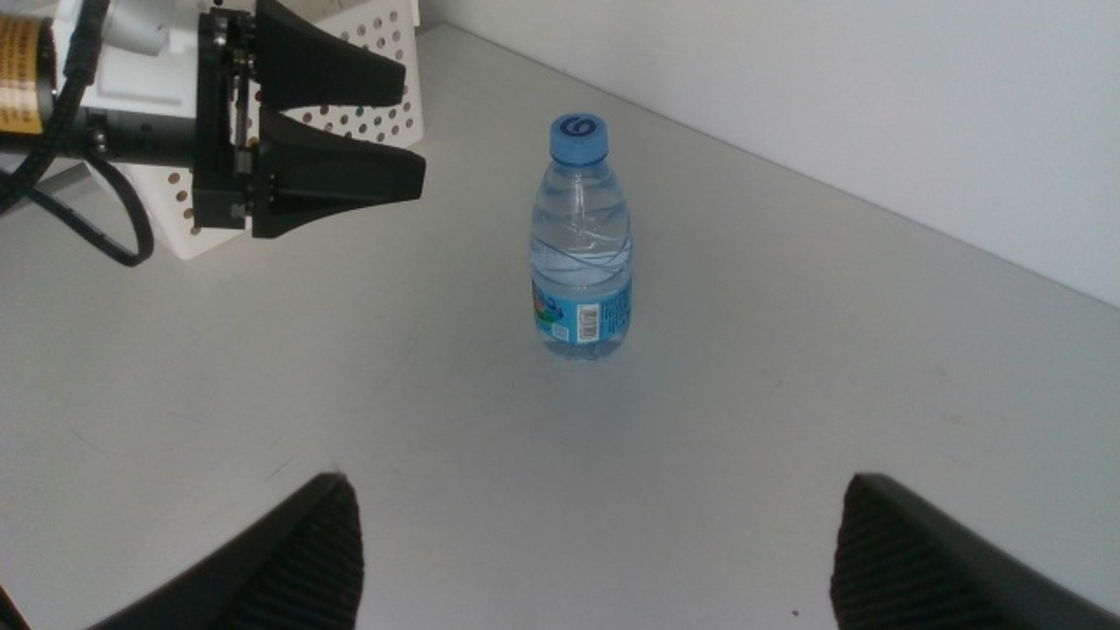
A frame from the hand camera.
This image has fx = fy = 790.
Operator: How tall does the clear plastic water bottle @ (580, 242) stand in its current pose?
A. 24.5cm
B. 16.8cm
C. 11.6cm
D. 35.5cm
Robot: B. 16.8cm
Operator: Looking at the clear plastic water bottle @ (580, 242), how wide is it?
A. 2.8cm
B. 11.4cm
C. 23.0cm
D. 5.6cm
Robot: D. 5.6cm
